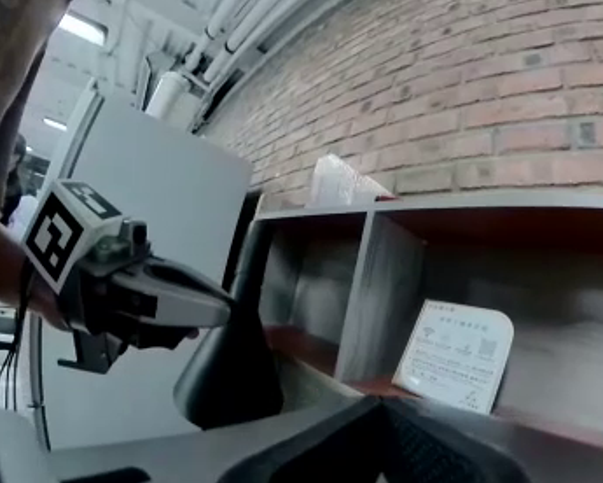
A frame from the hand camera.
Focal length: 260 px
The surface at (193, 100): how much farther than the surface at (425, 237)? Tell me briefly. The range offset of the surface at (193, 100) beyond the surface at (425, 237) is 2.283 m.
what is distance of the surface at (595, 104) to the camera
Tell me briefly. From where the picture was taken, the surface at (595, 104) is about 0.201 m away.
Let me know whether the surface at (214, 231) is farther from the camera than 1 m. no
does the surface at (589, 259) exceed 0.13 m in distance from the camera yes
Would you say the surface at (317, 321) lies more than 0.31 m from where the camera is? yes
